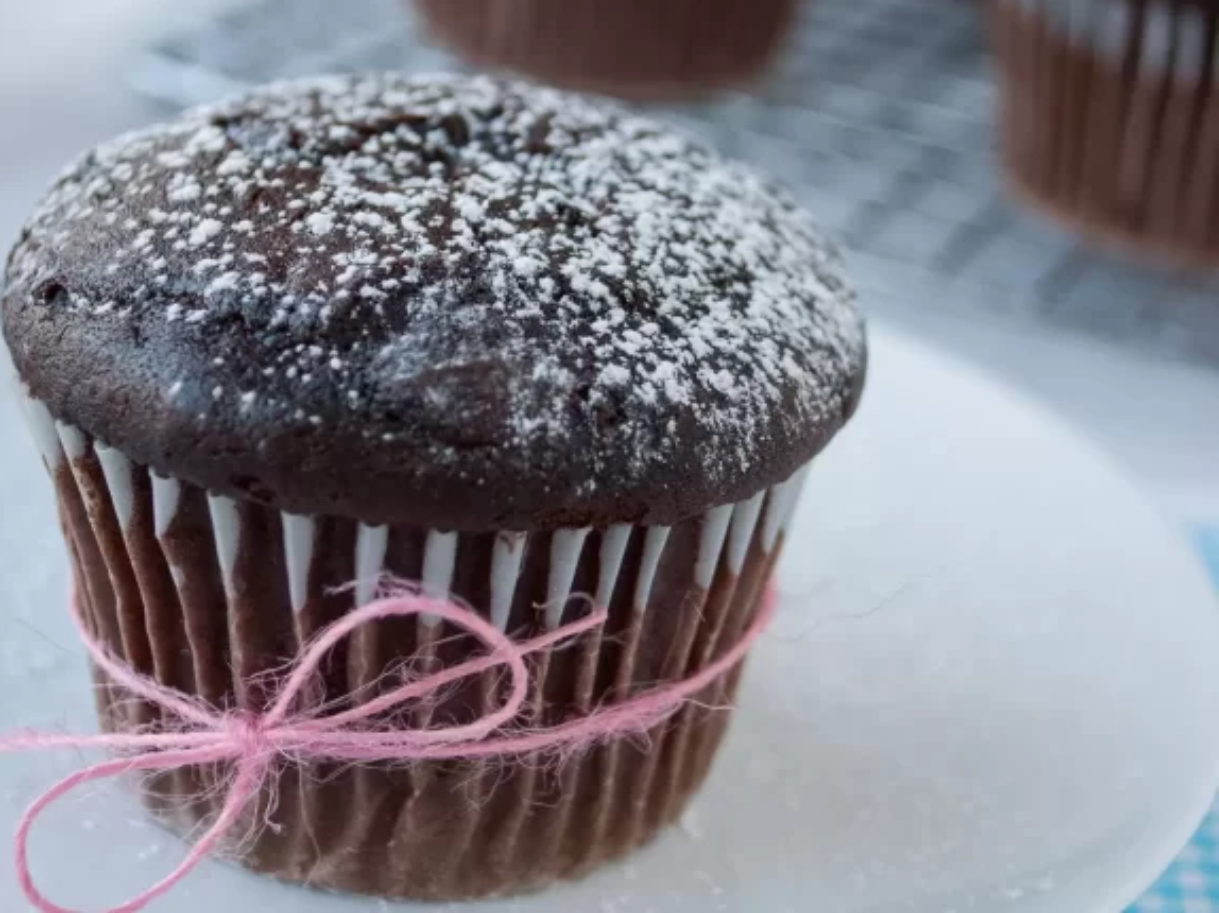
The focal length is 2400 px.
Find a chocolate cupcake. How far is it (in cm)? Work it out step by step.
Location: (430, 434)
Opposite edges: (22, 236), (761, 599)
Apparent span = sqrt((761 - 22)^2 + (599 - 236)^2) = 823 px
Physical span: about 6.8 cm
Distance from the camera = focal length * physical span / apparent span = 2400 * 6.8 / 823 = 19.8 cm
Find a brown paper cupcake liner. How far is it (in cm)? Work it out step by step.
Location: (421, 814)
Opposite edges: (83, 604), (727, 718)
Apparent span = sqrt((727 - 83)^2 + (718 - 604)^2) = 654 px
Physical span: about 5.6 cm
Distance from the camera = focal length * physical span / apparent span = 2400 * 5.6 / 654 = 20.6 cm
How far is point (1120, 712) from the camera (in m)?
0.23
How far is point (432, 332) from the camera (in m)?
0.19
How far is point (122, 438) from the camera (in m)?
0.19
